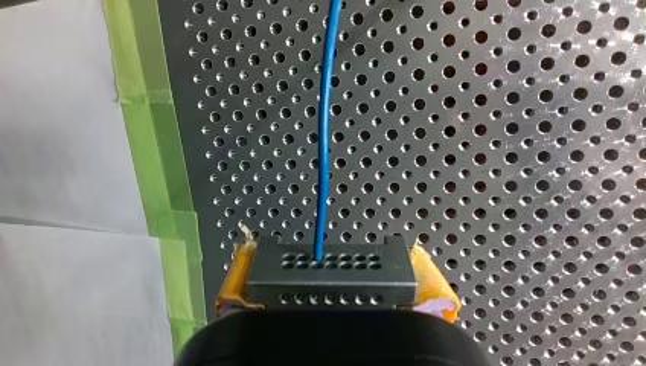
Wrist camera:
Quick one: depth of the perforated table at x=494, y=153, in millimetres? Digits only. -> 317
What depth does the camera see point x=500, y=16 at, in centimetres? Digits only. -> 29
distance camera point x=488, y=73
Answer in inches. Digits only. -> 12
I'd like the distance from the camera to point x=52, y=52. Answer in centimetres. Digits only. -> 39
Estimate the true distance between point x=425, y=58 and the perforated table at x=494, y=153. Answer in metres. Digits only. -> 0.08
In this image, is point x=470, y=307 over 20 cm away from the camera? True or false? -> true
